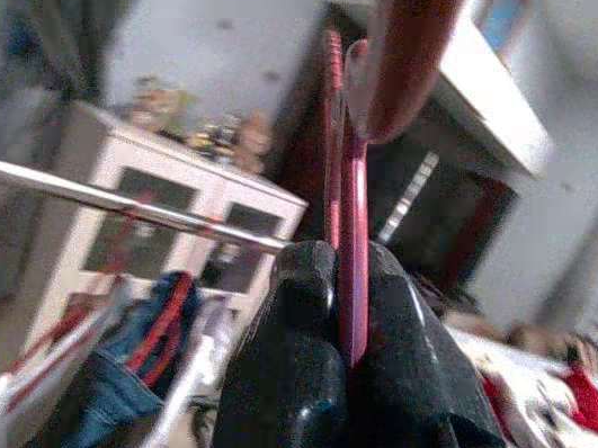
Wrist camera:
> How far off is pixel (299,334) from whoever took this picture, in centimeters? Roughly is fine. Tell me briefly.
It's 6 centimetres away.
> i need the depth for pixel (305,310)
Use centimeters. Roughly is fine. Tell me briefly.
Roughly 7 centimetres from the viewpoint.
> From the camera's viewpoint, is pixel (133,211) closer in than pixel (207,181)? Yes or no?
yes
> Would you say pixel (547,410) lies more than 60 centimetres from where the camera is? Yes or no?
yes
> How far is pixel (237,197) from me, looking through this camera, in centimeters? Roughly is fine. Tell me briefly.
120 centimetres or so.
> Range to pixel (176,167), in centimeters? Roughly is fine. Tell me briefly.
Approximately 107 centimetres.
> Can you measure pixel (176,167) to pixel (207,181), in centimeters? Roughly is fine. Tell me briefly.
Around 9 centimetres, point to point.
